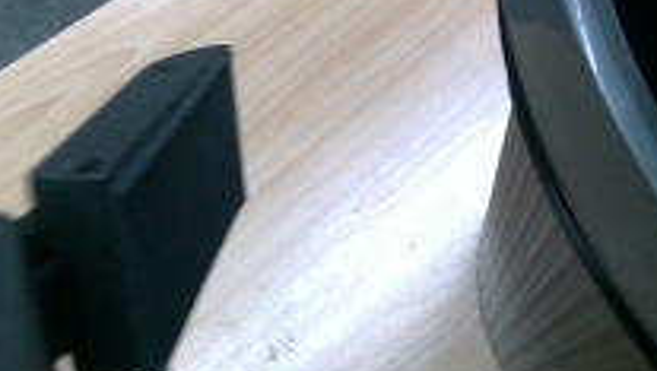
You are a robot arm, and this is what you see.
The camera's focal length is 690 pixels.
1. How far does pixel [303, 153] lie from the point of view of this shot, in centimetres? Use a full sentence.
The depth of pixel [303, 153] is 41.0 centimetres.
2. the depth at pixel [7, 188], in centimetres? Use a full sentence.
The depth of pixel [7, 188] is 41.6 centimetres.
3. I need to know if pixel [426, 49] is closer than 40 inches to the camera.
Yes.
